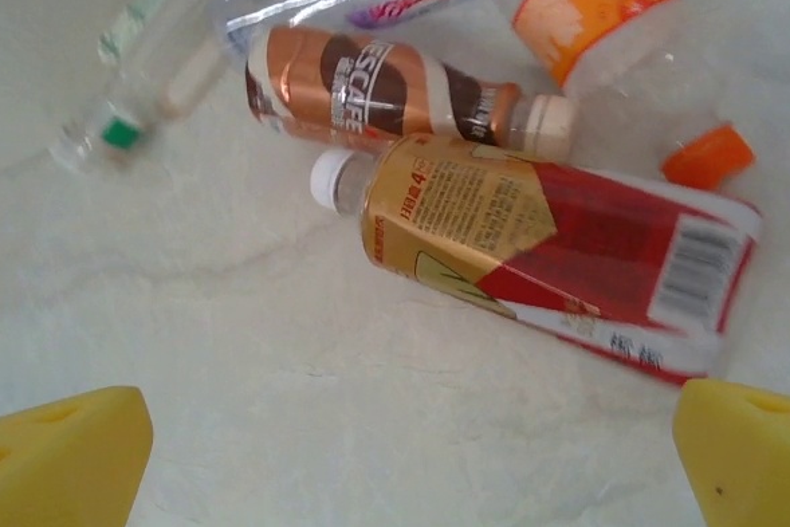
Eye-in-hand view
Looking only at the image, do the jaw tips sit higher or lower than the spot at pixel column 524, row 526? higher
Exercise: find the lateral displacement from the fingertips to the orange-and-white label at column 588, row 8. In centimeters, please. right: 7.3 centimeters
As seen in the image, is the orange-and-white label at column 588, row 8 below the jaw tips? no
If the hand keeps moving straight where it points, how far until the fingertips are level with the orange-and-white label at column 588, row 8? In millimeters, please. 160 millimeters
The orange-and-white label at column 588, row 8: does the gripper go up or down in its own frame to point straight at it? up
